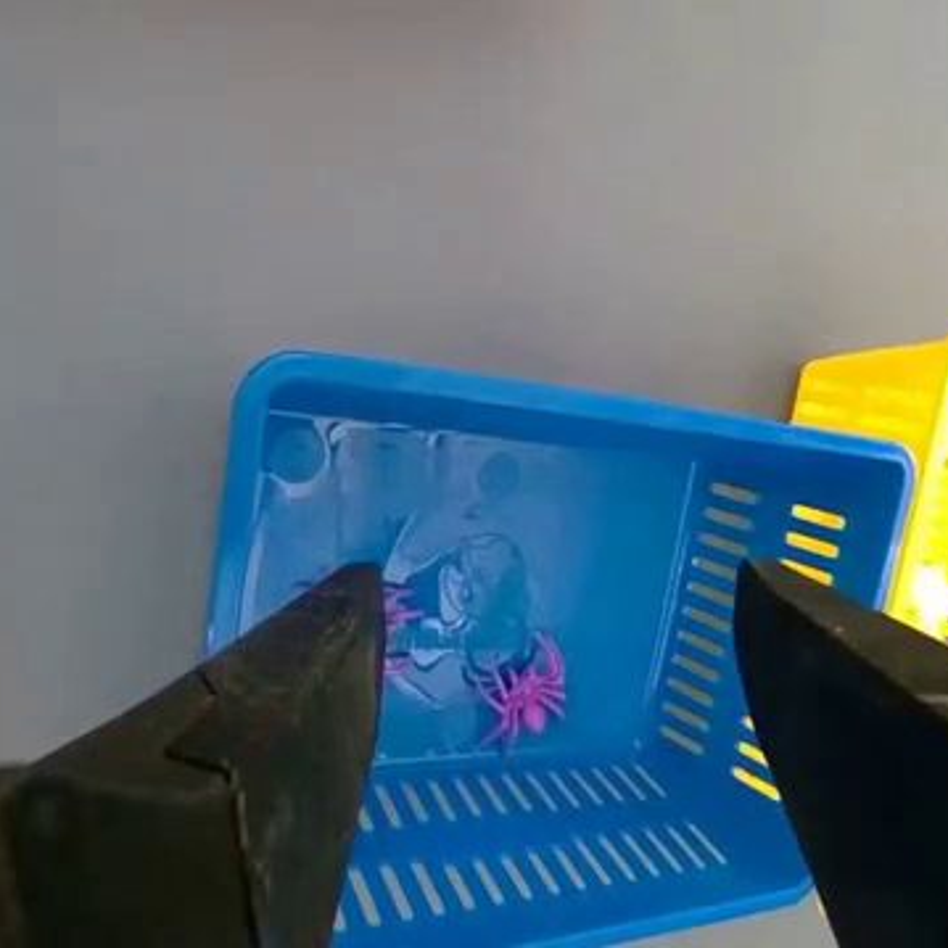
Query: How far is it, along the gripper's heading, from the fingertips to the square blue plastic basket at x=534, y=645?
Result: 98 millimetres
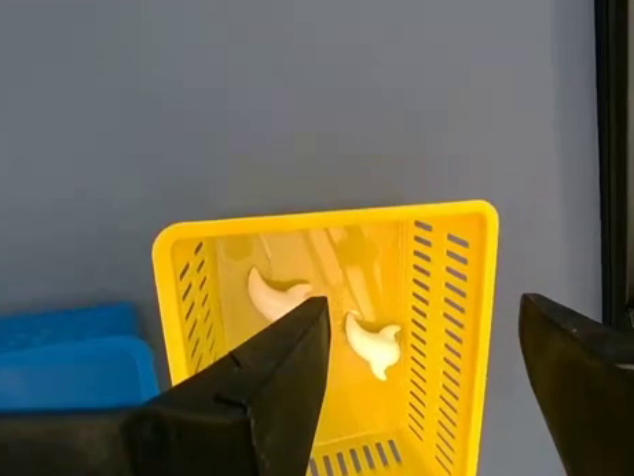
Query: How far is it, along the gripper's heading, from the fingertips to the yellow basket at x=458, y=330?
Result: 66 millimetres
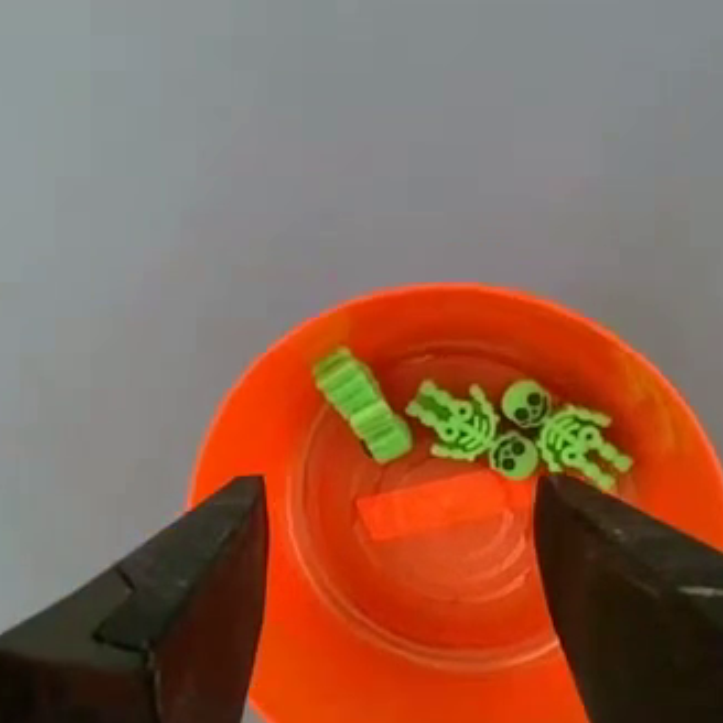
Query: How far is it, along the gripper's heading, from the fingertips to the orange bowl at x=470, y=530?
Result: 74 millimetres
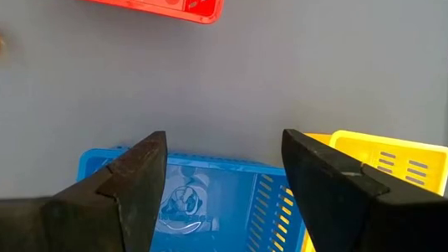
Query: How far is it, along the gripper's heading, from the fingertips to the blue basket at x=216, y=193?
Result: 90 millimetres
